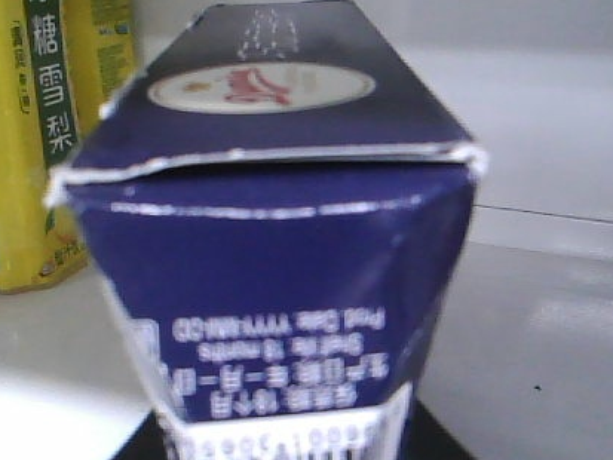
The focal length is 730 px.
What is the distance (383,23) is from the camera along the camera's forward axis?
334 millimetres

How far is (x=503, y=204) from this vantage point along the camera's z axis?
1.140ft

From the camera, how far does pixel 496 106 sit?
0.331 meters

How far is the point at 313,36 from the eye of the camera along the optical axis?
134 mm

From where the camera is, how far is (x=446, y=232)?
7.0 cm

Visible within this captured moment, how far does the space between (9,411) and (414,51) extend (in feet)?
0.738

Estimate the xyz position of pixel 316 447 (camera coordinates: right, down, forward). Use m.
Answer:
(0.001, 0.023, 0.075)

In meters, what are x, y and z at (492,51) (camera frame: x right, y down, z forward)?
(0.081, -0.078, 0.323)

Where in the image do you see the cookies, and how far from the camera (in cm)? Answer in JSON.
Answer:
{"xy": [266, 229], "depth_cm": 6.8}

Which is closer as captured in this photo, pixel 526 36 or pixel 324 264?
pixel 324 264

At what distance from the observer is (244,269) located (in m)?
0.070

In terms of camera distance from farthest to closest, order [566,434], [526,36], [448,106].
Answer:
[448,106]
[526,36]
[566,434]

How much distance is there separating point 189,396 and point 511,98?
28.3cm

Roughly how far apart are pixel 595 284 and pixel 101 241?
0.288 m

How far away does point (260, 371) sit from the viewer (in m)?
0.074

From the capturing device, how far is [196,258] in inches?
2.74

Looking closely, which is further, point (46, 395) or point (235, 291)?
point (46, 395)

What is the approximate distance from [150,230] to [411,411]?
0.127 feet
